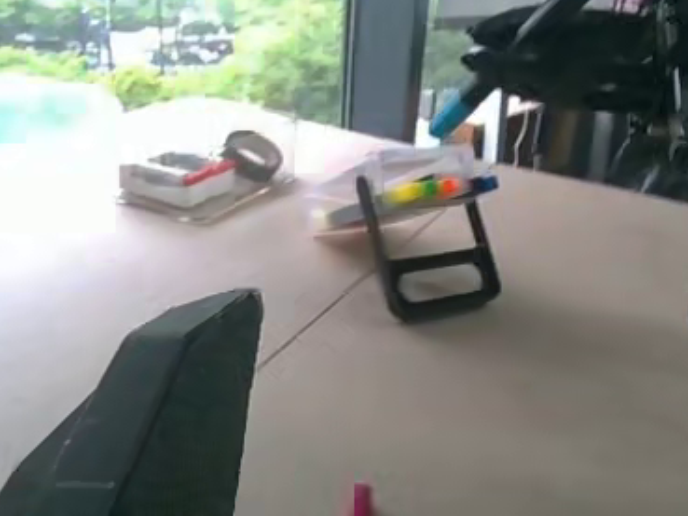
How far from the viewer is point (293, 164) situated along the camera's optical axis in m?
0.706

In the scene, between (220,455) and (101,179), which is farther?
(101,179)

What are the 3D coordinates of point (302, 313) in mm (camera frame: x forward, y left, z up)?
(461, 25, -35)

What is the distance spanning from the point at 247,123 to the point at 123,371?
61.5cm

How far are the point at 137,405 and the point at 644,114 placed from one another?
295 millimetres

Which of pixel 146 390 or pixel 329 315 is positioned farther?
pixel 329 315

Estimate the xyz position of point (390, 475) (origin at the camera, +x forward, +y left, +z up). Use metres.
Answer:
(0.324, -0.021, -0.097)

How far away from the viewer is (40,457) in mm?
66

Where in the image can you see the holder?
[426,218]

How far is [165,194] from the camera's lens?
0.595 meters

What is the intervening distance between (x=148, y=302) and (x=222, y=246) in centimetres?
9.5

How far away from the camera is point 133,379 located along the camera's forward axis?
0.073 meters

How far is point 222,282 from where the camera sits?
19.48 inches

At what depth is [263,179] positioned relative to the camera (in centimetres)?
65.8

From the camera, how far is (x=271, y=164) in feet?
2.161

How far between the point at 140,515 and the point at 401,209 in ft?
1.351

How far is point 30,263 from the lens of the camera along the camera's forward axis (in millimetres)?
501

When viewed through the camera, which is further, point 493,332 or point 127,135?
point 127,135
